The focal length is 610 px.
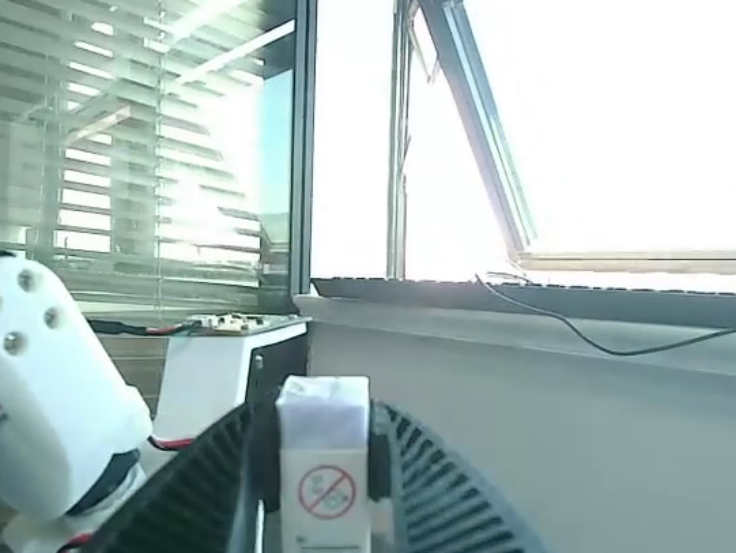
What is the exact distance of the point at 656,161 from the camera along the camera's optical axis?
2.896 ft

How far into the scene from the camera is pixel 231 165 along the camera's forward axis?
30.68 inches

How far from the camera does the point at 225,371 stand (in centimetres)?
19.9

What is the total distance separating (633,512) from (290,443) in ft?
1.500

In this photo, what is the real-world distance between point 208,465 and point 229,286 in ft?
2.275

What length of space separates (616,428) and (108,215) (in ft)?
1.822

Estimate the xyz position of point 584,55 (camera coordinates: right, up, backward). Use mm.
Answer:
(306, 313, -887)

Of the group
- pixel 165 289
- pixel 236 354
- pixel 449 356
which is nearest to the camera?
pixel 236 354

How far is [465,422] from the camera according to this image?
1.984 feet

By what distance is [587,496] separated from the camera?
51.1cm

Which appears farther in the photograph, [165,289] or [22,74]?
[165,289]

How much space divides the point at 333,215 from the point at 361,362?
9.10 inches

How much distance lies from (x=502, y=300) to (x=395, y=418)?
42.4 cm

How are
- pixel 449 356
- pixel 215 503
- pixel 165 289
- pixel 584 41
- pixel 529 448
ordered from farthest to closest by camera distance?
pixel 584 41 > pixel 165 289 > pixel 449 356 > pixel 529 448 > pixel 215 503

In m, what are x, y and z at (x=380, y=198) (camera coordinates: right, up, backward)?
(0.018, 0.116, -0.912)

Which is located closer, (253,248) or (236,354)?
(236,354)

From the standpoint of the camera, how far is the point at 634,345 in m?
0.447

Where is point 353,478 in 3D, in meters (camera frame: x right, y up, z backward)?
(-0.003, -0.038, -0.113)

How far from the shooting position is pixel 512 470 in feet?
1.857

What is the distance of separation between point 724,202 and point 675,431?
1.667 feet

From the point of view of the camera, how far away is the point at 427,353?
0.640 m

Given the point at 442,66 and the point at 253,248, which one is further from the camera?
the point at 442,66

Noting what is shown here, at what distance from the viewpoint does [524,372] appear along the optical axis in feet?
1.808
